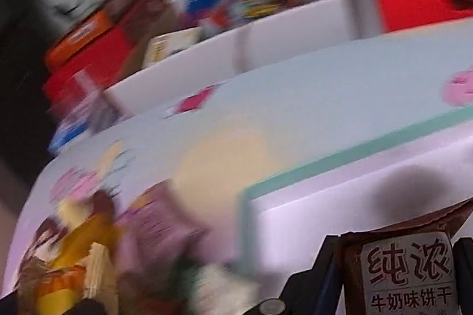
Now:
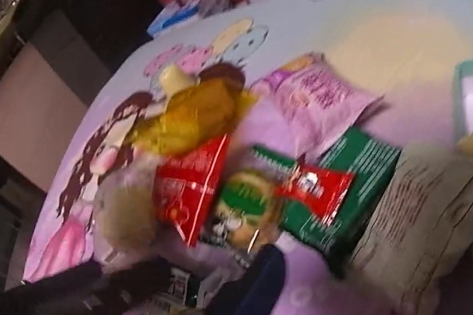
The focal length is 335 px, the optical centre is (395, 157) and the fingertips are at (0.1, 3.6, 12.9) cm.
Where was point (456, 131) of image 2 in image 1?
[243, 254]
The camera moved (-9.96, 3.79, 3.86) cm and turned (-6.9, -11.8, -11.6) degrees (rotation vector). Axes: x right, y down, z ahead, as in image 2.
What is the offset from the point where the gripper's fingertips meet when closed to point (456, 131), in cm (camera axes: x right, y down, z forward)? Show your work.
Match in image 1: (243, 254)
Lens distortion: too large to triangulate
Depth ≈ 19.6 cm
Right of the camera = (x - centre x) × depth / focal length = (456 - 395) × 19.6 / 335 = 3.6 cm
Down from the camera = (y - centre y) × depth / focal length = (131 - 157) × 19.6 / 335 = -1.5 cm
From the fingertips = (right, down, depth) - fingertips = (3.6, -1.5, 19.6) - (0.1, 3.6, 12.9) = (3.5, -5.1, 6.7) cm
Would the fingertips close on that exact spot? no
